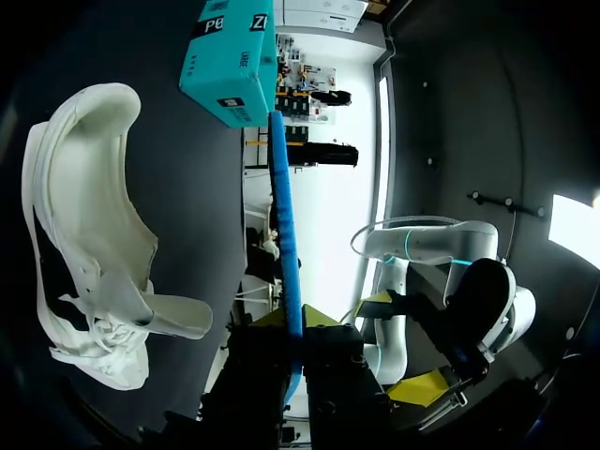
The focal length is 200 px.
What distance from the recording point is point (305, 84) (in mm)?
2668

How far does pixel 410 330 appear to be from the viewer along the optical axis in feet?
9.544

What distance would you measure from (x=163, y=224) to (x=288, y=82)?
330.8cm

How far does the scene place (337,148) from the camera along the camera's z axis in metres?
2.182

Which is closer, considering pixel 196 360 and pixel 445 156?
pixel 196 360

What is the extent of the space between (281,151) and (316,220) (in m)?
3.235

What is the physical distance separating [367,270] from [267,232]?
2.034 m

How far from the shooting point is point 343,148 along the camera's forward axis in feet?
7.171

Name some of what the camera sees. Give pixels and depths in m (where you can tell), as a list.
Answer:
- shoe [89,244]
- insole [286,235]: 0.074 m

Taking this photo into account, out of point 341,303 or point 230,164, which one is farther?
point 341,303

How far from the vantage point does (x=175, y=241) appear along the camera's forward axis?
13.04 inches

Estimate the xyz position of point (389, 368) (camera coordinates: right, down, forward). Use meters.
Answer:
(0.240, 0.365, 0.384)

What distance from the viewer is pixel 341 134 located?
2.965m

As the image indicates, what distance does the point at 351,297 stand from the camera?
3.822 metres

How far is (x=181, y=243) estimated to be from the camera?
13.95 inches

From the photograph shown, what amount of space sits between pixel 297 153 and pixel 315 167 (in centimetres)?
74.8

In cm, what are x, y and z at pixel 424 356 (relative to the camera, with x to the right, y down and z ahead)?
(211.7, 212.3, 230.5)

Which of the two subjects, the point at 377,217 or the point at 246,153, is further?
the point at 377,217
